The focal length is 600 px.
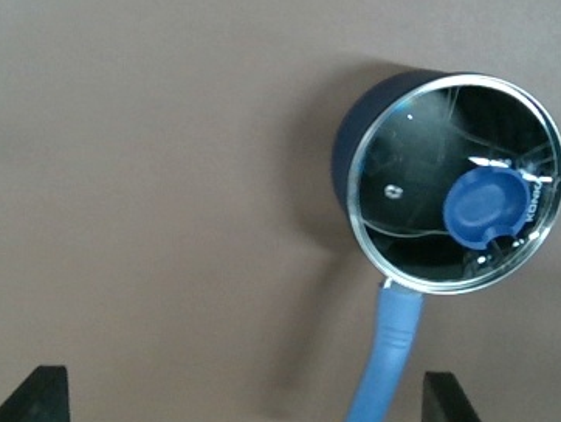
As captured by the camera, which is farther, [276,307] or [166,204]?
[276,307]

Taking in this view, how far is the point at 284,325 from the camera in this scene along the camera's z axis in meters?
0.558

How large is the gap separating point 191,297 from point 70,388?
0.140 metres

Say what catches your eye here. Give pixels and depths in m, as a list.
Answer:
- pot [403, 131]: 0.448 m

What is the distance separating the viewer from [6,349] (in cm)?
53.3

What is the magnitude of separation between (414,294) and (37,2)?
0.368 meters

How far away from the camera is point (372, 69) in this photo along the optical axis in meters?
0.496

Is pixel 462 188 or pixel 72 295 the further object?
pixel 72 295

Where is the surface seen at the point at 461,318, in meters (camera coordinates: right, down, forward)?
(0.172, 0.102, 0.576)

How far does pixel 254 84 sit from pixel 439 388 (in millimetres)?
381

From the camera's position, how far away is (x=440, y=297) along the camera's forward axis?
56.6cm

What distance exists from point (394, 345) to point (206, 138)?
0.733ft

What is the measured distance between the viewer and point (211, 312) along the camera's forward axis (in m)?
0.545

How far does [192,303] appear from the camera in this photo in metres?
0.541

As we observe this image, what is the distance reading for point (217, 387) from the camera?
0.569m

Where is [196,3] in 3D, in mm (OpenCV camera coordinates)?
(-66, -163, 464)

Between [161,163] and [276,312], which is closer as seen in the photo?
[161,163]

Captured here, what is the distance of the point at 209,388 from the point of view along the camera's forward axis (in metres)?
0.569
